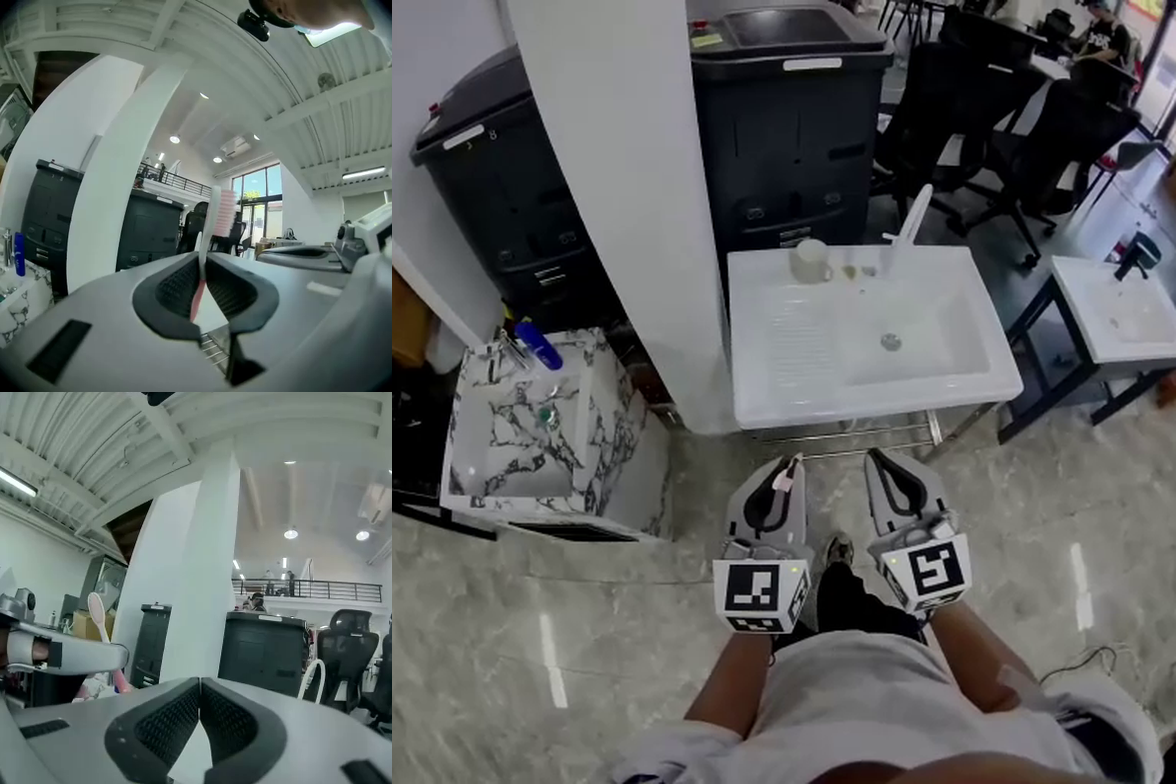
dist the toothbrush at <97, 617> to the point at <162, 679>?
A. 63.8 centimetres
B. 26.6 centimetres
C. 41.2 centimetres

A. 63.8 centimetres

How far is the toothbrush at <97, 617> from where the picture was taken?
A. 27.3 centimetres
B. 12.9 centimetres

B. 12.9 centimetres

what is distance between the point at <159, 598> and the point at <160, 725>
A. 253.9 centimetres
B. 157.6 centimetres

B. 157.6 centimetres

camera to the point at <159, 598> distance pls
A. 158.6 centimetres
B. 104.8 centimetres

A. 158.6 centimetres

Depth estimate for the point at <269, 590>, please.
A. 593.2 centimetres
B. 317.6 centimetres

A. 593.2 centimetres

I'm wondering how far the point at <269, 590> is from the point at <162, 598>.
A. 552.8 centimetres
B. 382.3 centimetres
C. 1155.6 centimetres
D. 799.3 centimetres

A. 552.8 centimetres

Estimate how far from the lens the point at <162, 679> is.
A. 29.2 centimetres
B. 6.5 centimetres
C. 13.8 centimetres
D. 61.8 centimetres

D. 61.8 centimetres

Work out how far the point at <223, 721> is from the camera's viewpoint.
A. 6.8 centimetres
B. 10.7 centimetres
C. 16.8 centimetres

A. 6.8 centimetres

